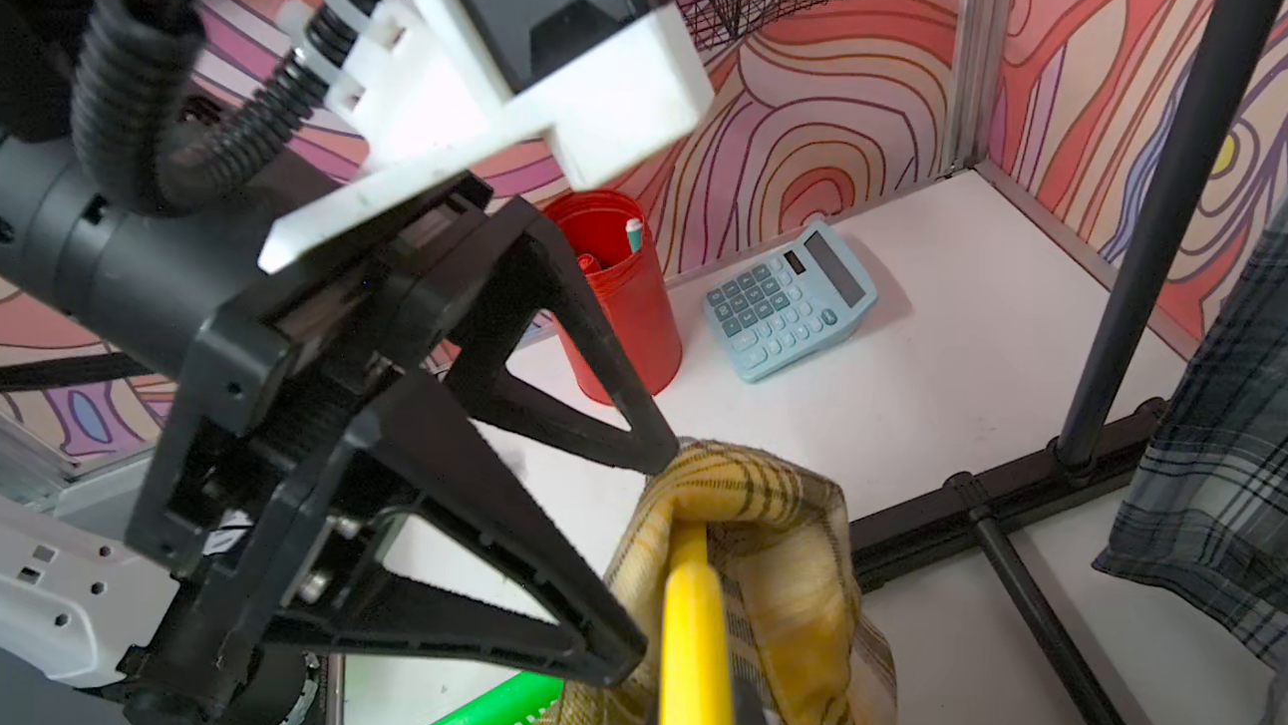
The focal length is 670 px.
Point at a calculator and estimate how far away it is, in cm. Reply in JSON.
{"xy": [802, 296], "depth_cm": 63.9}
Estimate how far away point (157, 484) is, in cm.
13.5
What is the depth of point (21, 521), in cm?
34.1
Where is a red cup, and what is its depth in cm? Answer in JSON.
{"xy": [629, 279], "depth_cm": 53.2}
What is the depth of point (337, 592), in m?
0.149
